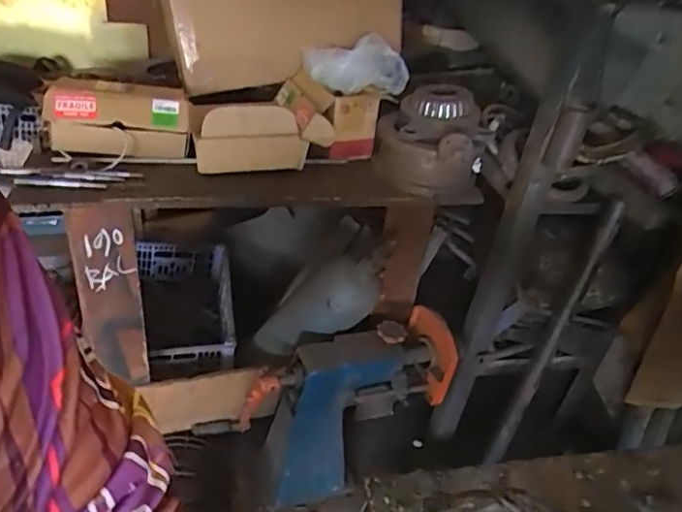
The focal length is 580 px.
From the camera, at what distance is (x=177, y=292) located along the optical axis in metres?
1.744

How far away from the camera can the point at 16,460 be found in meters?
0.218

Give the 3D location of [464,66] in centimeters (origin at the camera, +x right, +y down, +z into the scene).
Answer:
(35.1, -54.1, 168.7)

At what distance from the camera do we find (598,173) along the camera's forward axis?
1.221 metres

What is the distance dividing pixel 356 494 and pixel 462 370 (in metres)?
0.438

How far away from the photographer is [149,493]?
27.1 cm

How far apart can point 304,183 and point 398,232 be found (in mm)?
253

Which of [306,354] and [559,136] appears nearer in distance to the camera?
[559,136]

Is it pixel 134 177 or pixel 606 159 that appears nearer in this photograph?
pixel 134 177

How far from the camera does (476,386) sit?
1452mm

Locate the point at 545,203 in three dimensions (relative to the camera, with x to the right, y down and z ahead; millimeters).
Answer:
(404, -105, 1181)

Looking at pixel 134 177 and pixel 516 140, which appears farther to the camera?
pixel 516 140

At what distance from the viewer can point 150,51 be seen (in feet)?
5.697

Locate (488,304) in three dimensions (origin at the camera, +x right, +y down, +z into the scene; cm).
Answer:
(33.7, 11.0, 136.1)

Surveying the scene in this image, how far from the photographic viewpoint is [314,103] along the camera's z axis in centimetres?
126.4

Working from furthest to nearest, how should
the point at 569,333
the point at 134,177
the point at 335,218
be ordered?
the point at 335,218 → the point at 569,333 → the point at 134,177

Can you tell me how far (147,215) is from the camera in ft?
6.452

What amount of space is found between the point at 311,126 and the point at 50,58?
1077mm

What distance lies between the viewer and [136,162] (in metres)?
1.155

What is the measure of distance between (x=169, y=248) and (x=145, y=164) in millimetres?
589

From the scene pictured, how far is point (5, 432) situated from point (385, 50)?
1.128m

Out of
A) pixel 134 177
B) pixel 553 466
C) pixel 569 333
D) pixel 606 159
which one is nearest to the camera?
pixel 553 466

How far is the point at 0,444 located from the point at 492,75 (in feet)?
5.424
